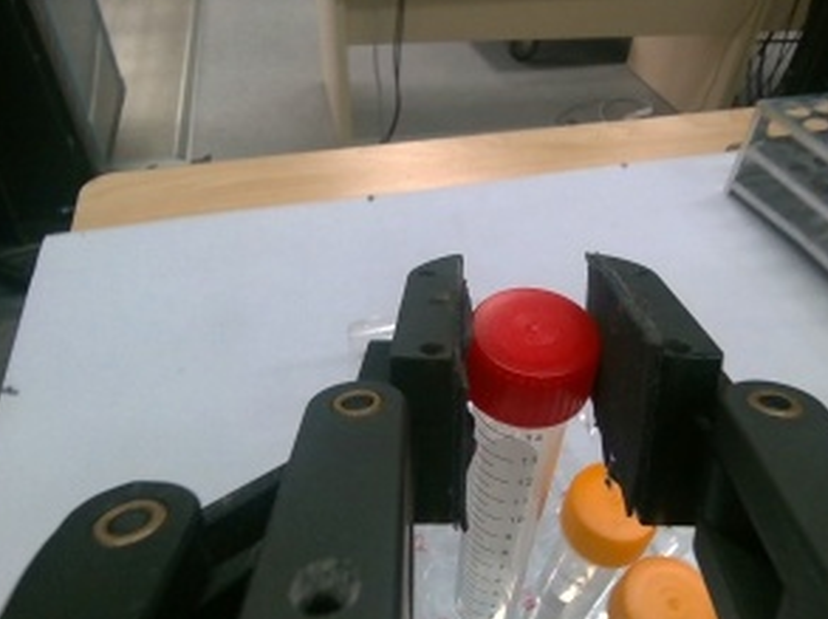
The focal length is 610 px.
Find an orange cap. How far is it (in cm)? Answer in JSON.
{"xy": [606, 535], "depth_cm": 13.0}
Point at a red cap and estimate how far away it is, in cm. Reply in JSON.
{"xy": [535, 340], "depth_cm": 9.3}
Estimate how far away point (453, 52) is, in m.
2.320
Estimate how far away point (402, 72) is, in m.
2.138
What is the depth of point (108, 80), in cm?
163.5
